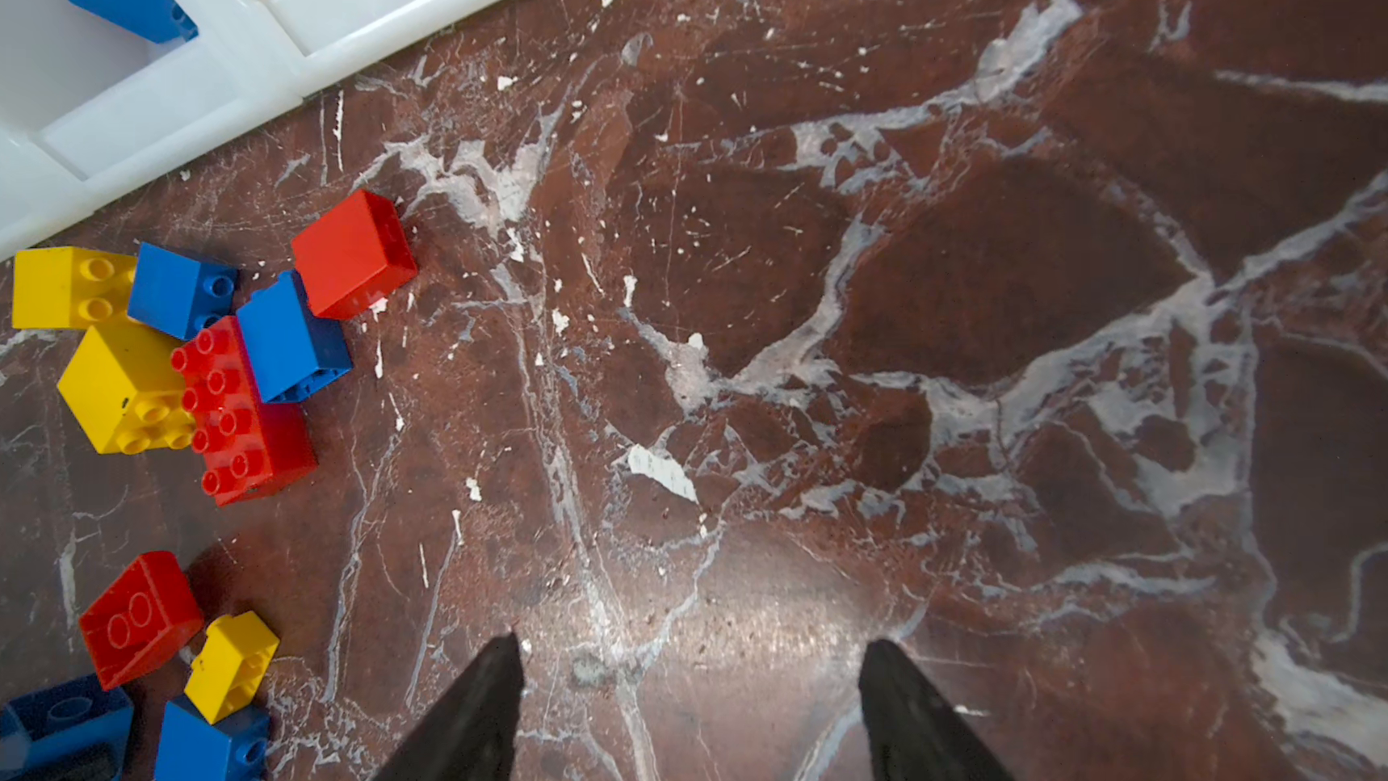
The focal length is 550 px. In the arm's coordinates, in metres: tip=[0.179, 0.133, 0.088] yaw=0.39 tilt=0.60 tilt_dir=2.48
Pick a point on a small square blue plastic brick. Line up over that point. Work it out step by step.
Small square blue plastic brick: pixel (211, 757)
Going straight down, the gripper lands at: (762, 533)
Error right in the image ≈ -0.217 m
Error up in the image ≈ -0.094 m
Image right, in the arm's axes = (cos(yaw), sin(yaw)) = (cos(0.39), sin(0.39)) = (0.925, 0.380)
Image up, in the arm's axes = (-sin(yaw), cos(yaw)) = (-0.380, 0.925)
Move = error right · image right + error up · image up = -0.217 · (0.925, 0.380) + (-0.094) · (-0.380, 0.925) = (-0.165, -0.169) m
New position = tip + move = (0.179, 0.133) + (-0.165, -0.169) = (0.014, -0.036) m
Length of the move = √((-0.165)² + (-0.169)²) = 0.236 m
Lined up already (within 0.02 m)? 0.236 ≥ 0.02, so no
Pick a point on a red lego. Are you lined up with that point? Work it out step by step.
Red lego: pixel (356, 262)
Going straight down, the gripper lands at: (762, 533)
Error right in the image ≈ -0.147 m
Error up in the image ≈ 0.087 m
Image right, in the arm's axes = (cos(yaw), sin(yaw)) = (cos(0.39), sin(0.39)) = (0.925, 0.380)
Image up, in the arm's axes = (-sin(yaw), cos(yaw)) = (-0.380, 0.925)
Move = error right · image right + error up · image up = -0.147 · (0.925, 0.380) + 0.087 · (-0.380, 0.925) = (-0.169, 0.025) m
New position = tip + move = (0.179, 0.133) + (-0.169, 0.025) = (0.010, 0.158) m
Length of the move = √((-0.169)² + 0.025²) = 0.171 m
Lined up (within 0.02 m)? 0.171 ≥ 0.02, so no
